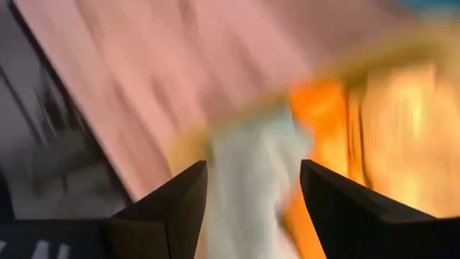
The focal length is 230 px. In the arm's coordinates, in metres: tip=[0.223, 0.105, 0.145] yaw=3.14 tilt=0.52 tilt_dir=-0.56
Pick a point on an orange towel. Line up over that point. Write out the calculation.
Orange towel: pixel (323, 115)
Going straight down, the gripper lands at: (308, 135)
Gap right in the picture ≈ 0.015 m
Gap up in the picture ≈ 0.021 m
Picture right, in the arm's axes = (cos(yaw), sin(yaw)) = (cos(3.14), sin(3.14)) = (-1.000, 0.002)
Picture up, in the arm's axes = (-sin(yaw), cos(yaw)) = (-0.002, -1.000)
Move = gap right · picture right + gap up · picture up = 0.015 · (-1.000, 0.002) + 0.021 · (-0.002, -1.000) = (-0.015, -0.021) m
Goal = tip + move = (0.223, 0.105) + (-0.015, -0.021) = (0.208, 0.084) m
Length of the move = √((-0.015)² + (-0.021)²) = 0.026 m
Lined up before the move (within 0.02 m)? 0.026 ≥ 0.02, so no
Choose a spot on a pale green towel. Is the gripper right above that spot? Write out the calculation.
Pale green towel: pixel (248, 180)
Going straight down, the gripper lands at: (308, 135)
Gap right in the picture ≈ -0.067 m
Gap up in the picture ≈ -0.058 m
Picture right, in the arm's axes = (cos(yaw), sin(yaw)) = (cos(3.14), sin(3.14)) = (-1.000, 0.002)
Picture up, in the arm's axes = (-sin(yaw), cos(yaw)) = (-0.002, -1.000)
Move = gap right · picture right + gap up · picture up = -0.067 · (-1.000, 0.002) + (-0.058) · (-0.002, -1.000) = (0.067, 0.058) m
Goal = tip + move = (0.223, 0.105) + (0.067, 0.058) = (0.290, 0.163) m
Length of the move = √(0.067² + 0.058²) = 0.089 m
Lined up (within 0.02 m)? 0.089 ≥ 0.02, so no
